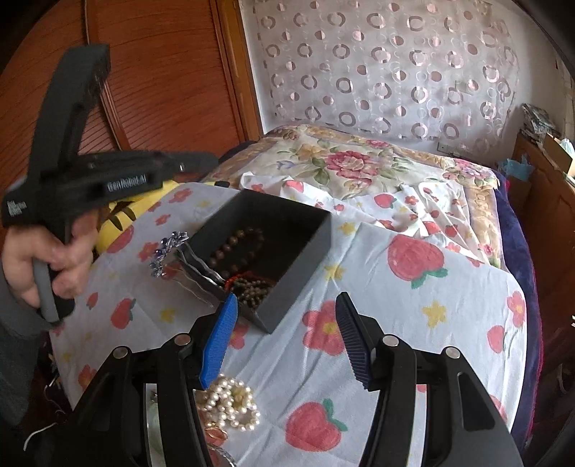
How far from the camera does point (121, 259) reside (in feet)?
1.04

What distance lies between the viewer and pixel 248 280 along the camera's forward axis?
24.3 centimetres

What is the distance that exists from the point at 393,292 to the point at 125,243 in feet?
1.48

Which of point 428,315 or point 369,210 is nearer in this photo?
point 428,315

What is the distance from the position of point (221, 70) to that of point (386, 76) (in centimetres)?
126.1

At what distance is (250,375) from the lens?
17.8cm

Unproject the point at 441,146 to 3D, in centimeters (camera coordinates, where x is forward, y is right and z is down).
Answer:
(142.2, 132.9, -81.7)

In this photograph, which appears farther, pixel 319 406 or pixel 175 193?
pixel 175 193

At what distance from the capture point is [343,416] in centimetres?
14.0

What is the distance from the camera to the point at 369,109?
155.0cm

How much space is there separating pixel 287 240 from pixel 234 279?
0.08m

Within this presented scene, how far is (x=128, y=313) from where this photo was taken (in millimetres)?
237

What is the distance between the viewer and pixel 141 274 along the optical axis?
285 millimetres

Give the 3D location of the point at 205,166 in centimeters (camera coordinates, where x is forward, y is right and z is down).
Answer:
(17.2, -6.9, -6.5)

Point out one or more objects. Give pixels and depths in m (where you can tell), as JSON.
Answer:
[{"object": "pearl beads", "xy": [230, 402], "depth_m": 0.146}, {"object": "sparkly hair comb", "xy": [180, 262]}]

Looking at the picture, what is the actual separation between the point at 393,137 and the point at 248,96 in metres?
1.42

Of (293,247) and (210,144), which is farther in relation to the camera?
(210,144)

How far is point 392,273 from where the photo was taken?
0.759 feet
